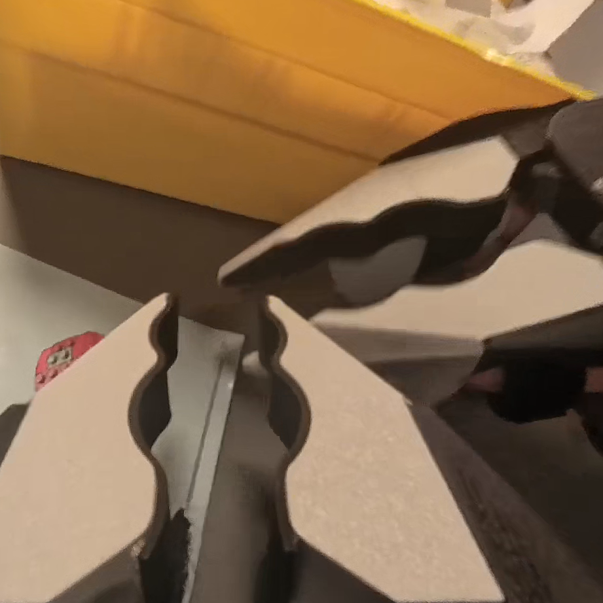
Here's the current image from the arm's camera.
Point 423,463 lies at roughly 8.5 centimeters from the camera.
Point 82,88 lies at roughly 17.6 centimeters from the camera.
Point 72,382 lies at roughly 9.3 centimeters from the camera.
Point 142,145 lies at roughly 20.1 centimeters from the camera.
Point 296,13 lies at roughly 16.6 centimeters from the camera.
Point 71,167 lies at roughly 20.5 centimeters from the camera.
